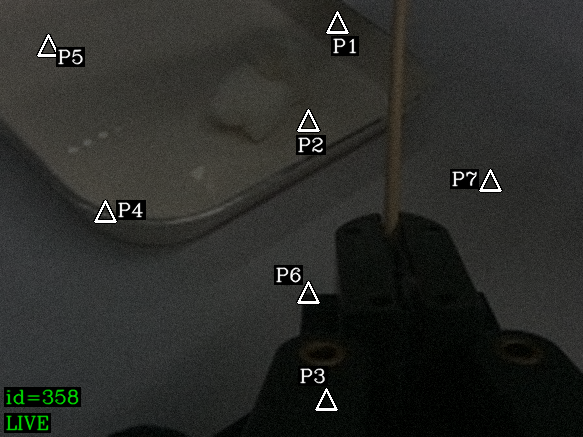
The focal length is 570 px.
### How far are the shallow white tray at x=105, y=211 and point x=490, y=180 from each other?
15 cm

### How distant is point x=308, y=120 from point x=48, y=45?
10 cm

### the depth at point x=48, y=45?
22 cm

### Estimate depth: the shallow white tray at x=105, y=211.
15 cm

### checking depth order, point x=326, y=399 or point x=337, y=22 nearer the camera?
point x=326, y=399

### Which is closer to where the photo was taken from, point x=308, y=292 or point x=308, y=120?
point x=308, y=292

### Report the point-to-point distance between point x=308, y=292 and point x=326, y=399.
10 cm

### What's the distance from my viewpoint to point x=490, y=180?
22 cm

